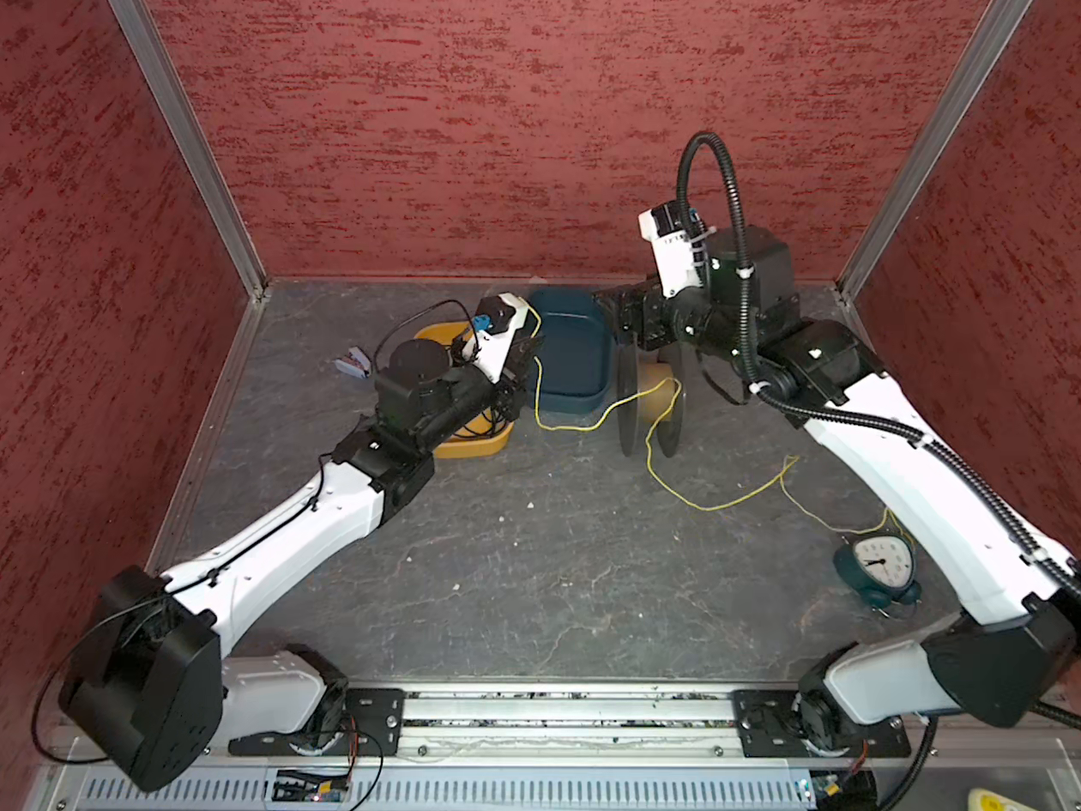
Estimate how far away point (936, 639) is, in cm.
47.0
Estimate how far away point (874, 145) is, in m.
1.032
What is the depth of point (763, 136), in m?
1.013
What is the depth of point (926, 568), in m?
0.887
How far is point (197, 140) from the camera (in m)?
1.012
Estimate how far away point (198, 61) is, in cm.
93.0
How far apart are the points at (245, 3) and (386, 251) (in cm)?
48.2
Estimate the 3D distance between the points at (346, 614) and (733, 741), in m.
0.518
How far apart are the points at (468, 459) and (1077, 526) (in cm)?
79.9
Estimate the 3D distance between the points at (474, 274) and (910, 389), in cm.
83.8
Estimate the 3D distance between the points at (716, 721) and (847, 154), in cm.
88.6
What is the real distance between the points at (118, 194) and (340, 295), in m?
0.425
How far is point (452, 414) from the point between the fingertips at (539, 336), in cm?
16.1
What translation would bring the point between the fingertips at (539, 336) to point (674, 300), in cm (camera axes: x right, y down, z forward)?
13.3, -3.5, -13.2
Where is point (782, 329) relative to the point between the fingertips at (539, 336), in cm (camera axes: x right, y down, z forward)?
20.6, -0.5, -21.8
